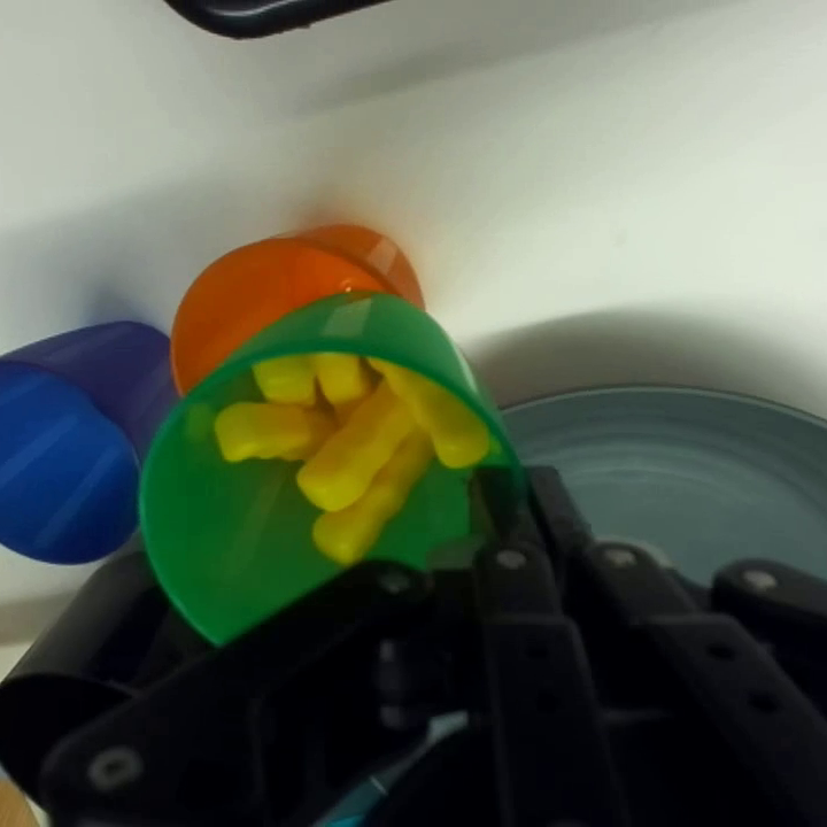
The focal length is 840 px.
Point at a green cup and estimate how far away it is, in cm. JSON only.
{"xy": [227, 515], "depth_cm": 19.3}
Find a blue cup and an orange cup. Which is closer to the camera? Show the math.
Blue cup: pixel (48, 415), depth ≈ 34.8 cm
Orange cup: pixel (284, 271), depth ≈ 24.0 cm
Compare the depths: 24.0 < 34.8
Answer: orange cup
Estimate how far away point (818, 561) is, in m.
0.324
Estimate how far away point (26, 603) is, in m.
0.435
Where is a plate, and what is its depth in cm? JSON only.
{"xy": [717, 478], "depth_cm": 32.0}
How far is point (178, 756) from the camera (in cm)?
8.8
